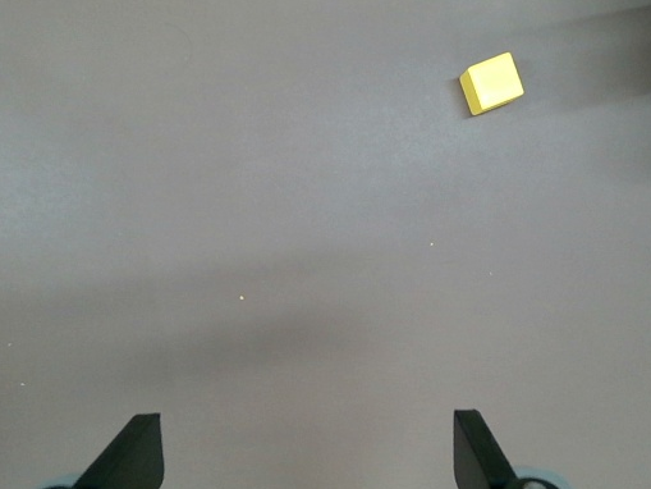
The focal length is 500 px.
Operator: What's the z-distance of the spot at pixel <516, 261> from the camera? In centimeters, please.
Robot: 60.4 cm
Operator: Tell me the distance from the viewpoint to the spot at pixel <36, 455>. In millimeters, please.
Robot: 671 mm
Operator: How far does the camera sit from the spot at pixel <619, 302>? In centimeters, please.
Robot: 60.2 cm
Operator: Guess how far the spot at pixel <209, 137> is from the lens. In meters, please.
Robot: 0.607 m
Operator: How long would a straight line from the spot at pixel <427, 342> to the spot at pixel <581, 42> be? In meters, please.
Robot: 0.405 m
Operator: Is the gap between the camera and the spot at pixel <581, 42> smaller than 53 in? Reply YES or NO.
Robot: YES
